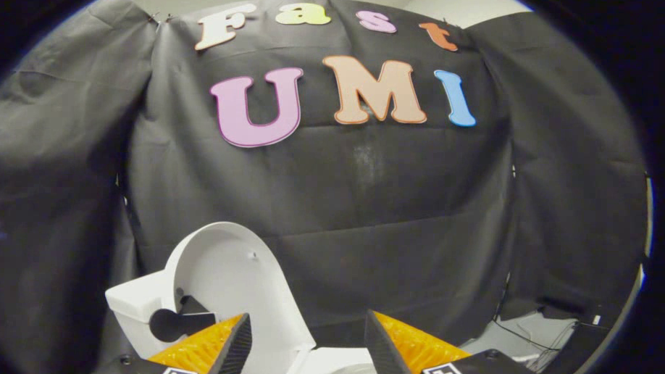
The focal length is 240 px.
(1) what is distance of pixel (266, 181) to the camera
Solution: approximately 694 mm
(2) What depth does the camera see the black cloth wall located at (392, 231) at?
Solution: approximately 752 mm
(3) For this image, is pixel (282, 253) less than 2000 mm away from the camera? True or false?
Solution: true
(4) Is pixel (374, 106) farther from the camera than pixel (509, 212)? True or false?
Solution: false
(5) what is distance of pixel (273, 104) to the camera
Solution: approximately 704 mm
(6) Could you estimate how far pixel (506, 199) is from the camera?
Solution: approximately 863 mm
